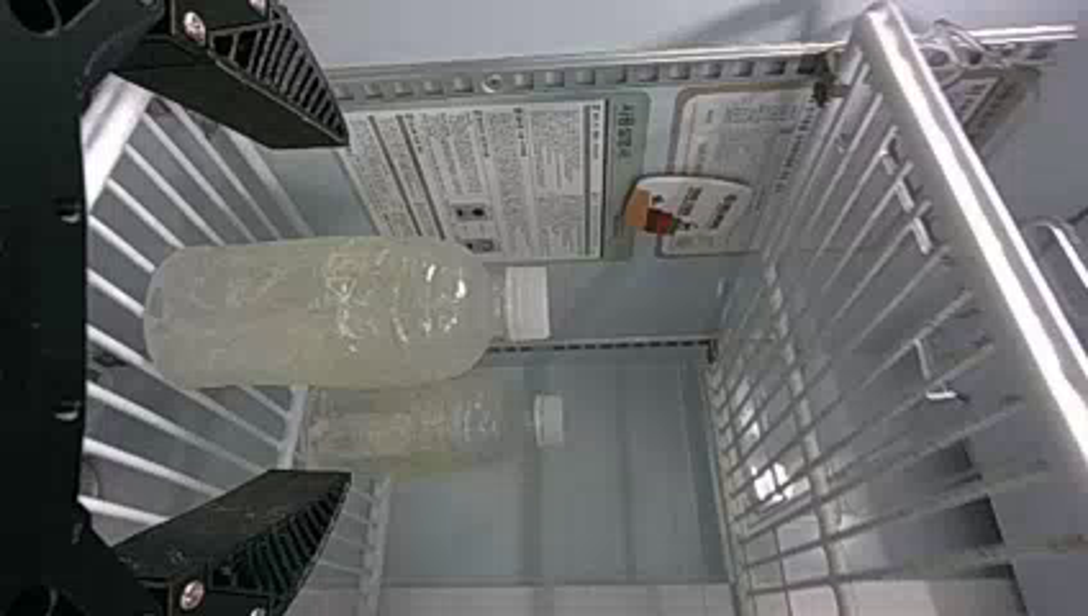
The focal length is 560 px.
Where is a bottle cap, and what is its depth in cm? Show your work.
Position in the image: (527, 278)
Edge pixels: (524, 267), (528, 339)
Span in the image = √((528 - 524)² + (339 - 267)²) = 72 px
True span ≈ 3.0 cm
Distance = focal length · true span / span in the image = 560 · 3.0 / 72 = 23.3 cm
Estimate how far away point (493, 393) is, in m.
0.327
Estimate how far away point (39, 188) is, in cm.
7.7
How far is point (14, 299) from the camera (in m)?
0.074
